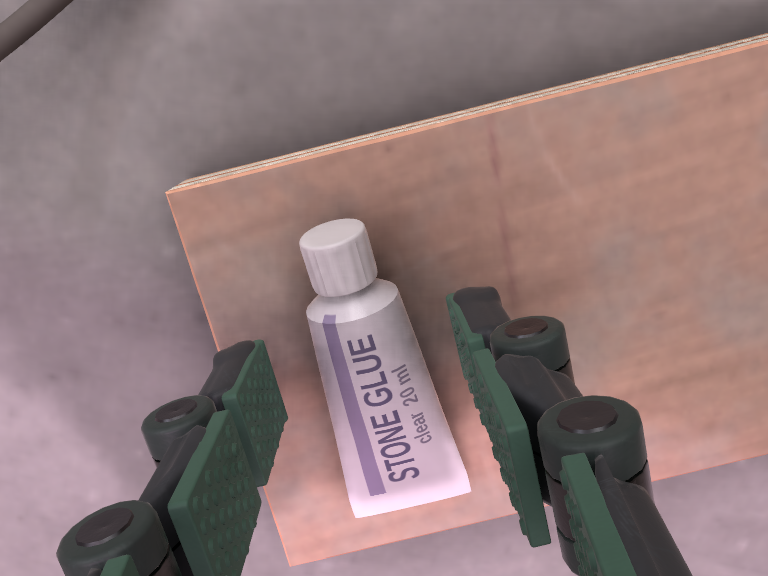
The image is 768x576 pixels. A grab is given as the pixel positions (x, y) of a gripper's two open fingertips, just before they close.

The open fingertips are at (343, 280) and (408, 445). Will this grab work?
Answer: No

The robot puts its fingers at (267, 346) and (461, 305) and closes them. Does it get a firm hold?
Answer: Yes

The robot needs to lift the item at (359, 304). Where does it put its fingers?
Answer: [[283, 380], [471, 351]]

